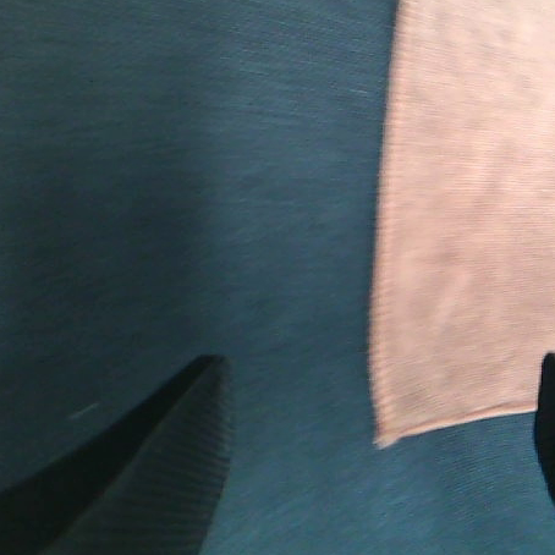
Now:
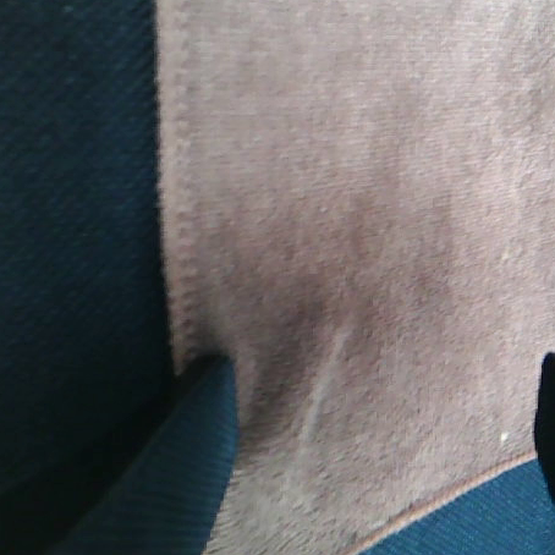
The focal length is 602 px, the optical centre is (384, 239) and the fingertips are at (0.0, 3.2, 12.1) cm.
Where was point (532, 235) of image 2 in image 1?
out of view
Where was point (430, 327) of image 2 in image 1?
[517, 289]
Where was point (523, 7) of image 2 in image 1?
out of view
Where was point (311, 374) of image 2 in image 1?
[448, 293]
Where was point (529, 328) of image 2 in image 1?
out of view
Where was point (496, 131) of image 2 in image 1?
out of view
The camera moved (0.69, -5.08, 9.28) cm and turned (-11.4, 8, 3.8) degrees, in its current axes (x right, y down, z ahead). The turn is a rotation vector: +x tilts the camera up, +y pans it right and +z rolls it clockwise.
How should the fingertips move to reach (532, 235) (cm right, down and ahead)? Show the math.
Match in image 1: out of view, so can't triangulate
Depth ≈ 15.8 cm
Right of the camera = (x − centre x) × depth ÷ focal length = (532 − 384) × 15.8 ÷ 602 = 3.9 cm
Down from the camera = (y − centre y) × depth ÷ focal length = (235 − 239) × 15.8 ÷ 602 = -0.1 cm
Offset = (right, down, depth) − fingertips = (3.9, -0.1, 15.8) − (0.0, 3.2, 12.1) = (3.9, -3.3, 3.7) cm
Between the fingers? no
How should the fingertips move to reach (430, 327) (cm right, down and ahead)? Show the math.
Match in image 1: (517, 289)
Lens distortion: small
Without the rotation = (517, 289) rotated by (11.4, -8, -3.8) degrees = (430, 163)
Parallax in y = 163 − 327 = -164 px
Pixels from centre = 163 − 239 = -76 px
Depth = (focal length × move down − pixels from centre × move ahead) ÷ parallax = (602 × (-5.08) − (-76) × 9.28) ÷ (-164) = (-3058.16 − (-705.28)) ÷ (-164) = -2352.88 ÷ (-164) = 14.3 cm
Right of the camera = (x − centre x) × depth ÷ focal length = (430 − 384) × 14.3 ÷ 602 = 1.1 cm
Down from the camera = (y − centre y) × depth ÷ focal length = (327 − 239) × 14.3 ÷ 602 = 2.1 cm
Offset = (right, down, depth) − fingertips = (1.1, 2.1, 14.3) − (0.0, 3.2, 12.1) = (1.1, -1.1, 2.2) cm
Between the fingers? no
